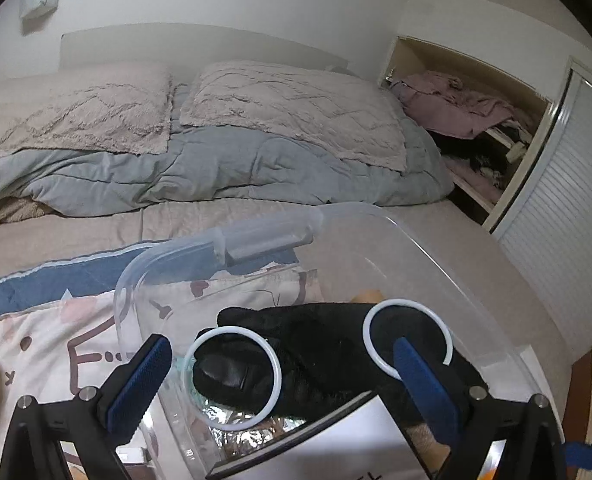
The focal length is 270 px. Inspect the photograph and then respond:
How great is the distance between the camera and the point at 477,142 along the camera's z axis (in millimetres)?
931

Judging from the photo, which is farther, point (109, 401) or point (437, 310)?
point (437, 310)

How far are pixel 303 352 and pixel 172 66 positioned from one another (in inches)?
37.45

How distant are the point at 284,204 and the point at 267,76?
1.230 feet

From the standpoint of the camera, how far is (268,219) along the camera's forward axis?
22.4 cm

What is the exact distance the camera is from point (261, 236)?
221 mm

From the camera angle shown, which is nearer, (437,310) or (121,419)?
(121,419)

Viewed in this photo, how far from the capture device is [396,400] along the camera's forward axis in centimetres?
15.5

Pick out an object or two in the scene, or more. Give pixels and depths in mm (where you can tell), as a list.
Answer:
- black glove (305,353): 185 mm
- white ring (232,377)
- white CHANEL box (318,469): 101 mm
- clear plastic bin (374,220)

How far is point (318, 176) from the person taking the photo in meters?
0.670

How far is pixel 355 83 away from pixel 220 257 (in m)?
0.865

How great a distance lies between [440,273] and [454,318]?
0.148 feet

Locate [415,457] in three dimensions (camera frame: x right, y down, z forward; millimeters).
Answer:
(76, 128, 107)

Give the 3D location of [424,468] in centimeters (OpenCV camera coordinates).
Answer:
(8.3, 13.8, 10.3)

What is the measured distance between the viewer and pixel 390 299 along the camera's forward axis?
21.9 centimetres

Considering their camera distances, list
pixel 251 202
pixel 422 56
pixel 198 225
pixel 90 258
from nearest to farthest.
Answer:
pixel 90 258 < pixel 198 225 < pixel 251 202 < pixel 422 56

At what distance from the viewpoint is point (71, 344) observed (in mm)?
223

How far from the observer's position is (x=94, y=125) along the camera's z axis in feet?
1.285
